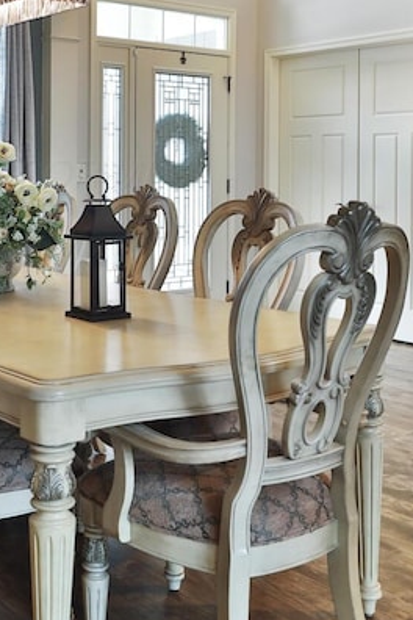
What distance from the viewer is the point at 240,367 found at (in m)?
1.82

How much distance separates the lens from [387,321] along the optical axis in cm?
200

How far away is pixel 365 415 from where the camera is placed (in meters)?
2.38

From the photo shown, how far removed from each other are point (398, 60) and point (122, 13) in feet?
6.18

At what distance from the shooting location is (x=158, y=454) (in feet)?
6.48

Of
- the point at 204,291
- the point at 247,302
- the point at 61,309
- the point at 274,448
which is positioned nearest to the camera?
the point at 247,302

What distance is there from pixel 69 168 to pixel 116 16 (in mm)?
1134

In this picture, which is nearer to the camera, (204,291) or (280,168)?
(204,291)

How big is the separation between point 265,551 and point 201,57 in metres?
5.02

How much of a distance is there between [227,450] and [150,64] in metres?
4.63

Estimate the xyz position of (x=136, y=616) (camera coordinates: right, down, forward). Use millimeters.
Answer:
(-195, 799, 2525)

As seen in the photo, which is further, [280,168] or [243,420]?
[280,168]

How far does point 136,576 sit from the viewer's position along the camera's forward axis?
109 inches

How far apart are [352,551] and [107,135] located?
14.1 ft

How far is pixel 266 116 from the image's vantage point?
22.3 ft

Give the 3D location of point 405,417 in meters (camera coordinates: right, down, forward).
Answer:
(0.91, 0.48, 4.47)

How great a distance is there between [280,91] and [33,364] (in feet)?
17.2

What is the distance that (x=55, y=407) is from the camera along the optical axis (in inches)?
71.3

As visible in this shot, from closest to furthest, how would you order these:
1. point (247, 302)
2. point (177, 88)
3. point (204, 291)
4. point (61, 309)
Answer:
point (247, 302), point (61, 309), point (204, 291), point (177, 88)

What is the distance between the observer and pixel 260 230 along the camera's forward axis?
3.04 m

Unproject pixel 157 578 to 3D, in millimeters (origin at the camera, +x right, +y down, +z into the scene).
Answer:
(-153, 765, 2748)

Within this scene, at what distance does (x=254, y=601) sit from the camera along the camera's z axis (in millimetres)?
2641

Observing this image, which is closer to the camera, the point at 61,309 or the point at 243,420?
the point at 243,420
